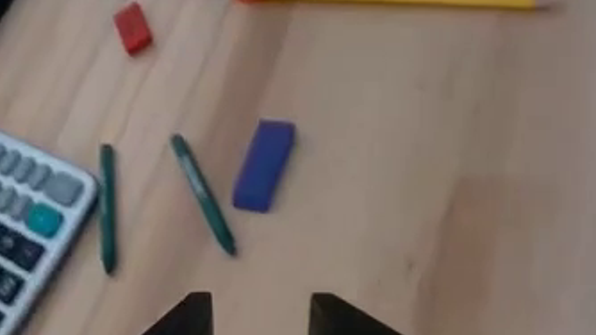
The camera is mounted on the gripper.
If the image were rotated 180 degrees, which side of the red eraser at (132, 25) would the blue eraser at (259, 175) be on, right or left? Left
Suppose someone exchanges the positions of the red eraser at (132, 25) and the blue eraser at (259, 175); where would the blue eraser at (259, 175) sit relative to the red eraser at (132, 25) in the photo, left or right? Left
